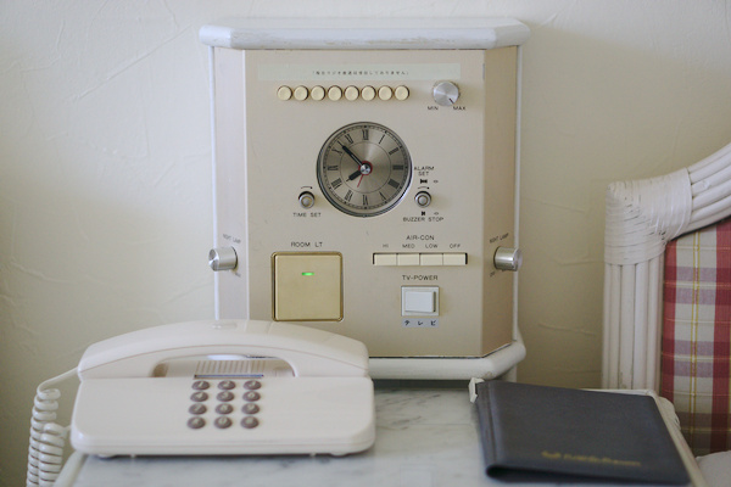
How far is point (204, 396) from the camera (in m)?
0.93
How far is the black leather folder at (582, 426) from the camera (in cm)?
89.4
